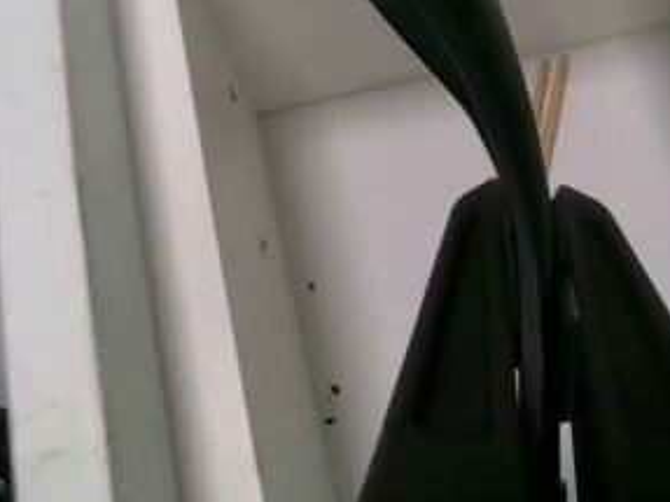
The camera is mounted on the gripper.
<question>Tell me the distance from the viewpoint to the spot at pixel (x=234, y=465). No need to be exact.</question>
<answer>18 centimeters.</answer>
<question>Tell me the distance from the viewpoint to the spot at pixel (x=316, y=15). No need to be exact.</question>
<answer>30 centimeters.</answer>
<question>Tell me the distance from the viewpoint to the spot at pixel (x=31, y=164). No need to be exact.</question>
<answer>17 centimeters.</answer>
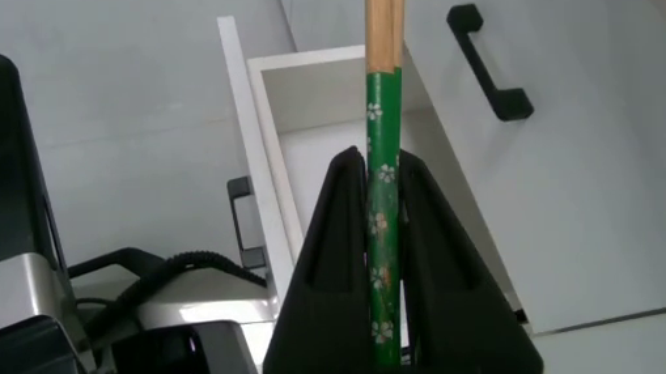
<question>Tell me the distance from the viewpoint to the spot at pixel (x=628, y=237). No need to be exact.</question>
<answer>23 centimeters.</answer>
<question>Tell me the distance from the viewpoint to the spot at pixel (x=68, y=232). No need to be exact.</question>
<answer>89 centimeters.</answer>
<question>Tell me the distance from the viewpoint to the spot at pixel (x=654, y=249). No need to be exact.</question>
<answer>21 centimeters.</answer>
